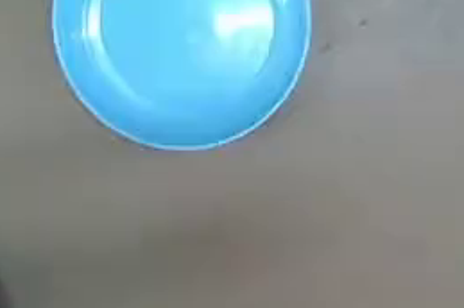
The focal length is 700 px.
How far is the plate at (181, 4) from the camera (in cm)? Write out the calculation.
Physical size ≈ 19.6 cm
Edge pixels: (52, 19), (309, 19)
Apparent size = 309 - 52 = 257 px
Depth = focal length * physical size / apparent size = 700 * 19.6 / 257 = 53.4 cm
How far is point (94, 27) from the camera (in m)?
0.542
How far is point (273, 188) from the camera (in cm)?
57.2
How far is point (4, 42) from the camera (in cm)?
55.2
